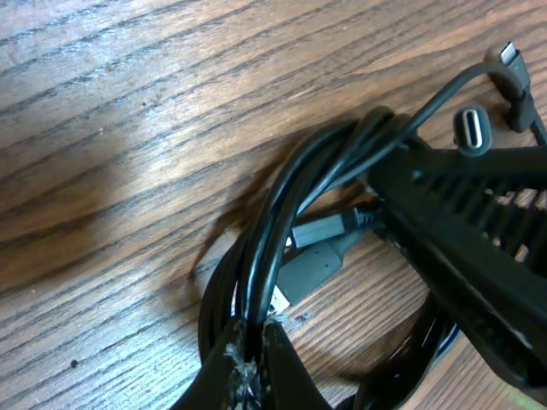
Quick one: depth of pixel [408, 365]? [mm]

183

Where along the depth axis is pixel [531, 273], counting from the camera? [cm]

9.6

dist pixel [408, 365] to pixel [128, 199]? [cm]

15.5

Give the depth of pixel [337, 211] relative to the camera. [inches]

5.5

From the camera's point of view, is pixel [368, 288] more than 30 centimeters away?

no

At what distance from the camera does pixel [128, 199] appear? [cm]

10.7

